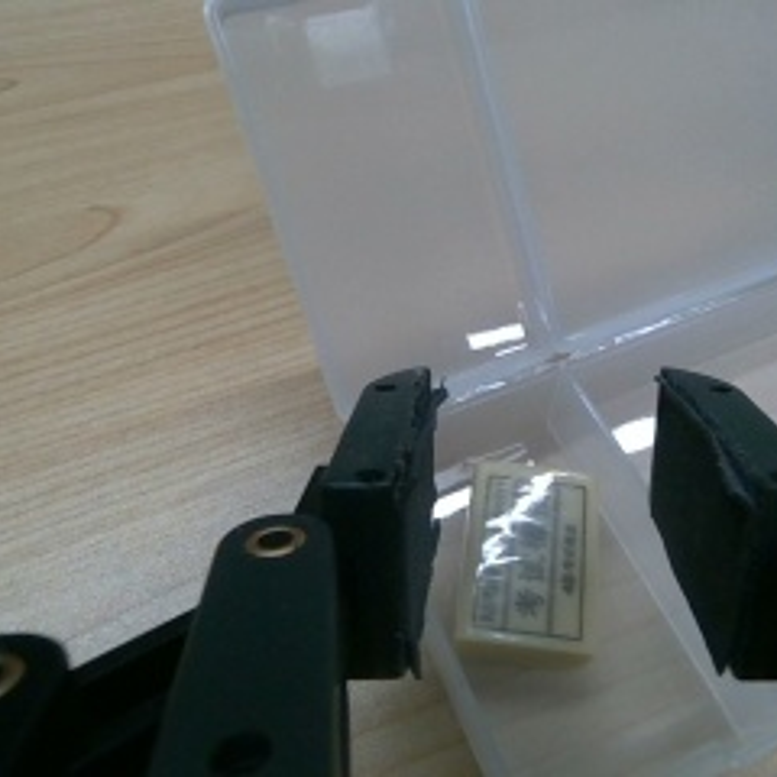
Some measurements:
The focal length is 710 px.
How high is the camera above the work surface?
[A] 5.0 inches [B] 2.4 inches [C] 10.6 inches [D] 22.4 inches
A
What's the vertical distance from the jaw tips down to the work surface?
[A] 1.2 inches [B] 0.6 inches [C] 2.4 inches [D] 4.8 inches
A
